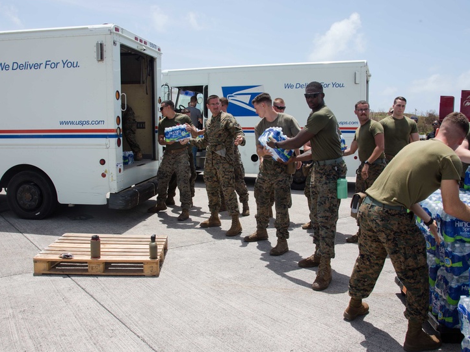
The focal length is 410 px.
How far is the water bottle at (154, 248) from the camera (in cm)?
447.7
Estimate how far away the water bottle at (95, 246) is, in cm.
450.8
